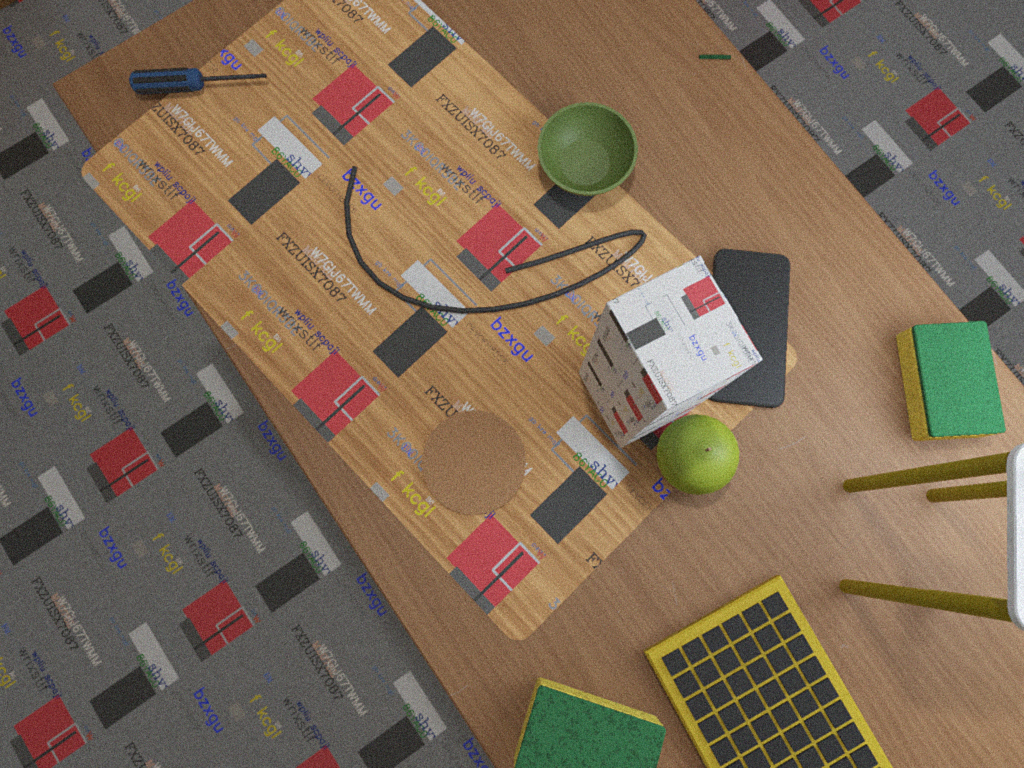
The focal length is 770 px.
Find the real distance, not the image one, between the screwdriver at [176, 80] and the bowl at [587, 148].
[A] 60.0 cm
[B] 39.0 cm
[C] 92.4 cm
B
What's the depth to the phone at [762, 319]?
[A] 68.3 cm
[B] 664.6 cm
[C] 311.3 cm
[D] 145.8 cm
A
Please determine how far apart the phone at [762, 319] and pixel [489, 393] are.
[A] 25.2 cm
[B] 12.2 cm
A
How far is the screwdriver at [176, 80] from where the picture was taken?
[A] 71.8 cm
[B] 35.1 cm
A
